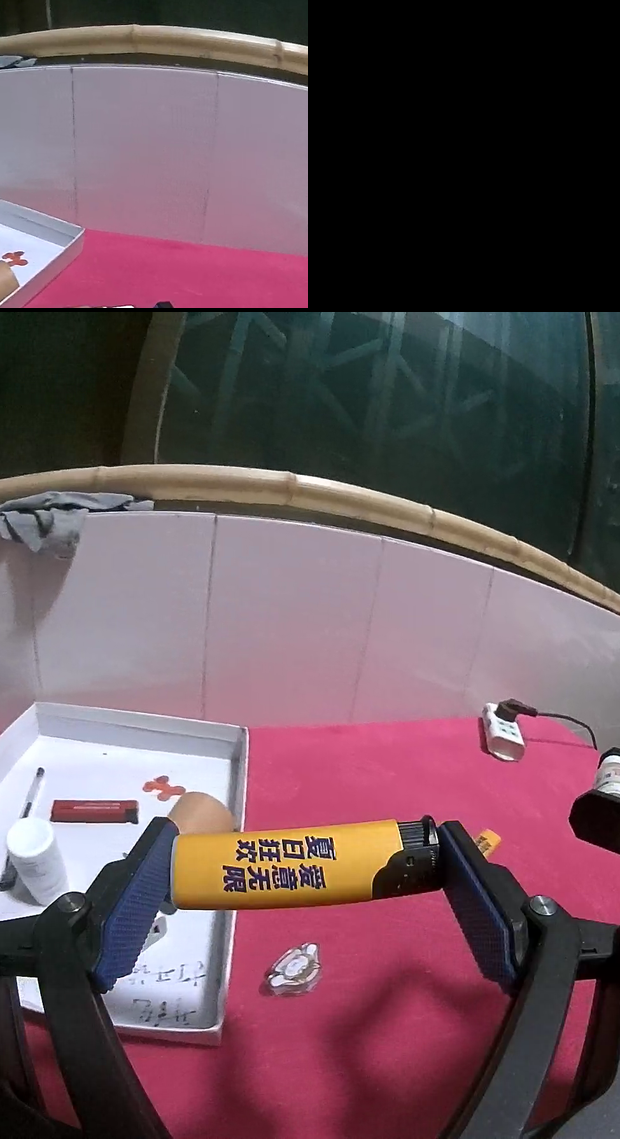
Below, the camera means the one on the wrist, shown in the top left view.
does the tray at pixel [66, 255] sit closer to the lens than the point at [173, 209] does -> Yes.
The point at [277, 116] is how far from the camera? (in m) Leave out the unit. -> 0.428
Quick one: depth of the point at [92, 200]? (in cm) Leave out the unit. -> 48.5
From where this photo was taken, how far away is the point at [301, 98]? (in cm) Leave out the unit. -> 41.8
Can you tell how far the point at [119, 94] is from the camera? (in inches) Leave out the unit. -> 17.4
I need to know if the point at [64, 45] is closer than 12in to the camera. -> No.
